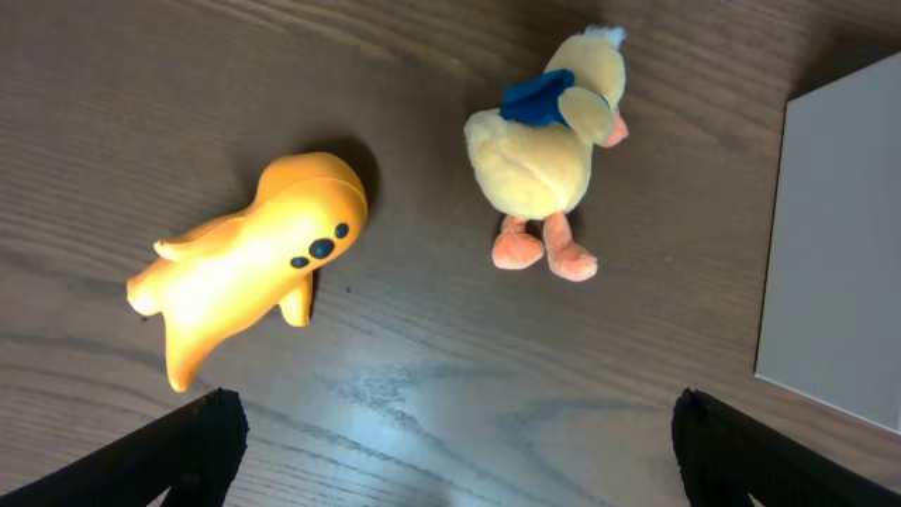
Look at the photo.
Q: Would pulling the orange toy located at (232,269) to the left bring it closer to the centre of the photo?
A: no
Q: If this image were projected onto a thin translucent screen, which side of the plush duck located at (532,138) would the orange toy located at (232,269) seem to be on, right or left, to someone standing beside the projector?
A: left
